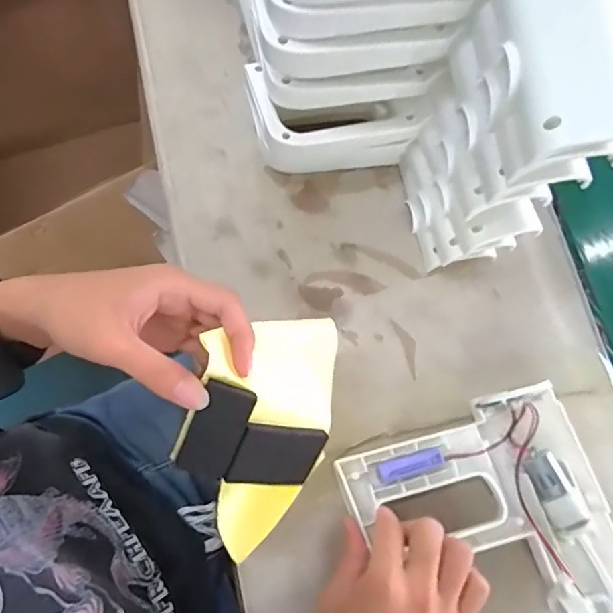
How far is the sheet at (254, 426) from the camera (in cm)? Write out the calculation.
Edge pixels: (296, 319), (237, 564)
Physical span ≈ 16.4 cm
Span in pixels = √((296 − 237)² + (564 − 319)²) = 252 px
Focal length ≈ 520 px
Depth = focal length × physical span ÷ span in pixels = 520 × 16.4 ÷ 252 = 33.8 cm
